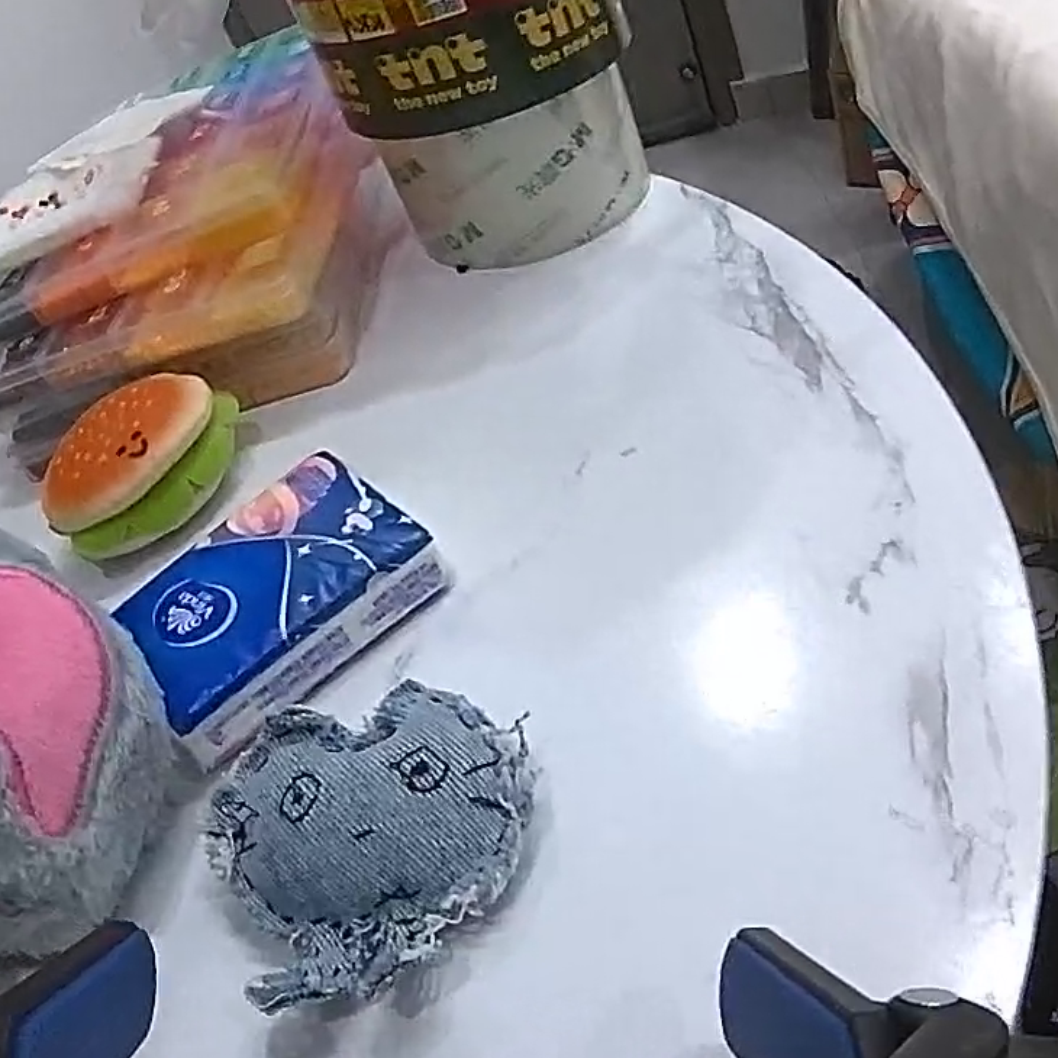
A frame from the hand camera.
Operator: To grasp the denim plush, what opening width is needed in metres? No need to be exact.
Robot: 0.06 m
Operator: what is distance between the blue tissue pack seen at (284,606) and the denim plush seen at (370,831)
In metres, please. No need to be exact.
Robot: 0.06 m
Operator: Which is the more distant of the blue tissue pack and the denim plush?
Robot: The blue tissue pack
